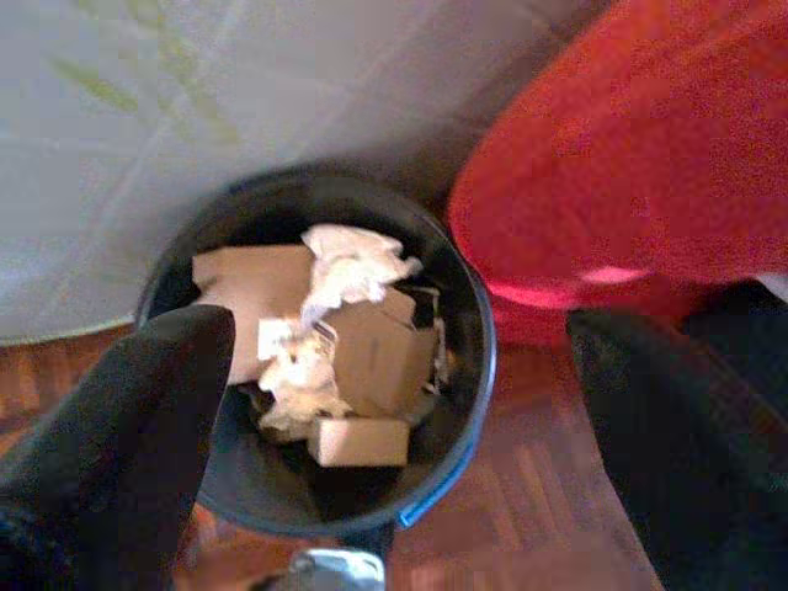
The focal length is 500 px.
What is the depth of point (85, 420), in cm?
6.1
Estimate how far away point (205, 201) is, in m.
0.490
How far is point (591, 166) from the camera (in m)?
0.232
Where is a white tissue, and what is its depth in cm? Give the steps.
Position in the image: (357, 261)
Edges: (336, 226), (363, 300)
Apparent size = sqrt((363 - 336)**2 + (300 - 226)**2) = 79 px
Real size ~ 7.6 cm
Depth = focal length * real size / apparent size = 500 * 7.6 / 79 = 48.1 cm
